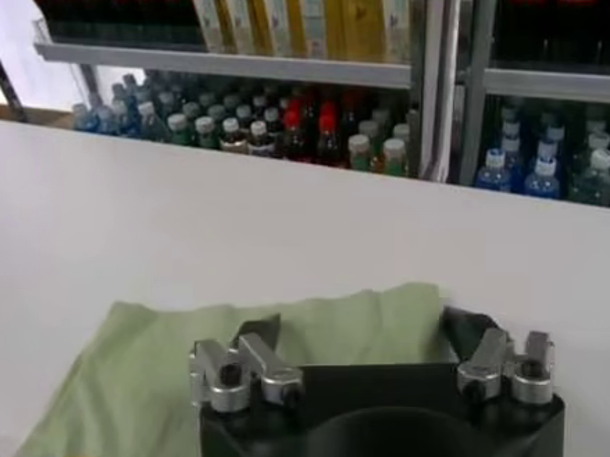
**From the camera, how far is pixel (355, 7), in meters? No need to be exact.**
It's about 0.74m away.

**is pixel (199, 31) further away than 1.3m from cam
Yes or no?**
No

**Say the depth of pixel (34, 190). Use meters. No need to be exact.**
0.37m.

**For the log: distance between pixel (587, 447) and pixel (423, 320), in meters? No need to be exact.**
It comes to 0.08m.

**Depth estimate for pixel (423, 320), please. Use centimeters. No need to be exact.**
It's 21cm away.

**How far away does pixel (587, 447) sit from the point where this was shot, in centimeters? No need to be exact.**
Maybe 16cm.

